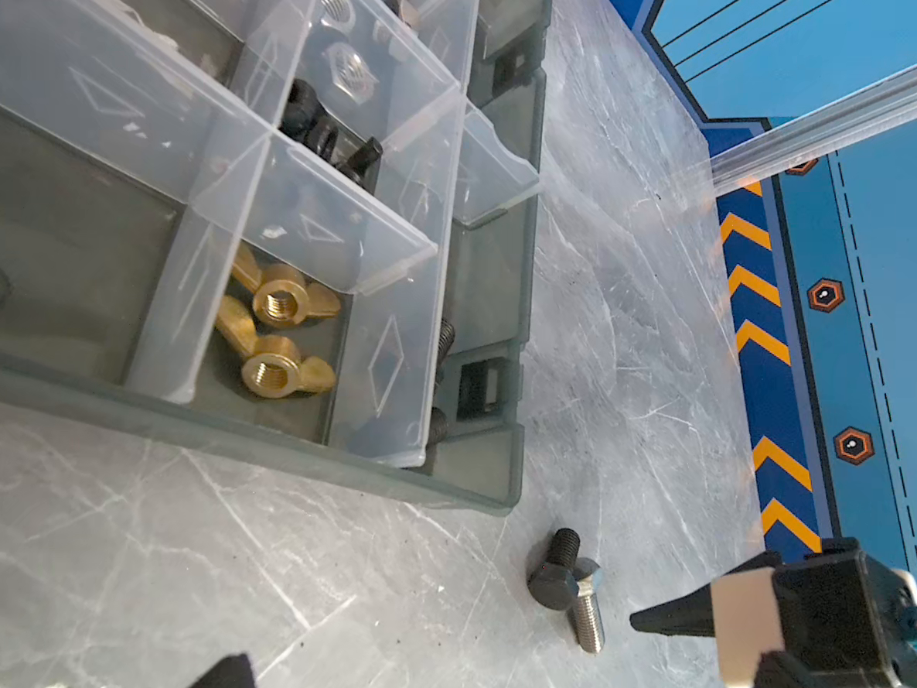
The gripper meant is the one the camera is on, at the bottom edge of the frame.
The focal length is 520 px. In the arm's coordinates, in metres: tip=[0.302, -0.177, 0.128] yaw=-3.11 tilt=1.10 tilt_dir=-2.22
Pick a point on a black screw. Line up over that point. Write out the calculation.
Black screw: at (557, 575)
Where the gripper would land: (213, 634)
Gap right in the image ≈ 0.164 m
Gap up in the image ≈ 0.012 m
Image right, in the arm's axes = (cos(yaw), sin(yaw)) = (cos(-3.11), sin(-3.11)) = (-1.000, -0.032)
Image up, in the arm's axes = (-sin(yaw), cos(yaw)) = (0.032, -1.000)
Move = gap right × image right + gap up × image up = 0.164 × (-1.000, -0.032) + 0.012 × (0.032, -1.000) = (-0.164, -0.017) m
Target = tip + move = (0.302, -0.177) + (-0.164, -0.017) = (0.138, -0.194) m
Distance to move = √((-0.164)² + (-0.017)²) = 0.165 m
Lined up before the move (within 0.02 m)? 0.165 ≥ 0.02, so no
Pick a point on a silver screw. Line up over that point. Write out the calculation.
Silver screw: at (585, 619)
Where the gripper would land: (213, 634)
Gap right in the image ≈ 0.204 m
Gap up in the image ≈ -0.012 m (as if seen from straight overhead; perspective puts the point's pixel above the landing spot)
Image right, in the arm's axes = (cos(yaw), sin(yaw)) = (cos(-3.11), sin(-3.11)) = (-1.000, -0.032)
Image up, in the arm's axes = (-sin(yaw), cos(yaw)) = (0.032, -1.000)
Move = gap right × image right + gap up × image up = 0.204 × (-1.000, -0.032) + (-0.012) × (0.032, -1.000) = (-0.204, 0.005) m
Target = tip + move = (0.302, -0.177) + (-0.204, 0.005) = (0.098, -0.172) m
Distance to move = √((-0.204)² + 0.005²) = 0.204 m
Lined up before the move (within 0.02 m)? 0.204 ≥ 0.02, so no
